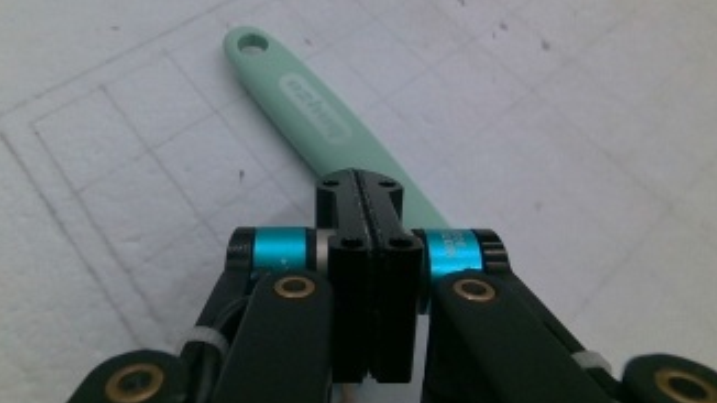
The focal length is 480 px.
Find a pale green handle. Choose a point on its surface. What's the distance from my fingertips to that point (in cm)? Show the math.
Where the fingertips would meet: pixel (348, 221), depth ≈ 11.4 cm
Pale green handle: pixel (320, 126), depth ≈ 12.1 cm
Forward = object depth − fingertip depth = 12.1 − 11.4 = 0.7 cm
Right of the fingertips ≈ -0.7 cm
Down from the fingertips ≈ -2.3 cm
Straight-line distance = √(forward² + right² + down²) = √(0.7² + (-0.7)² + (-2.3)²) = 2.5 cm
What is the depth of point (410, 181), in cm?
11.9
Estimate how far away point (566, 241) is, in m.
0.12
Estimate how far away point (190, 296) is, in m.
0.10
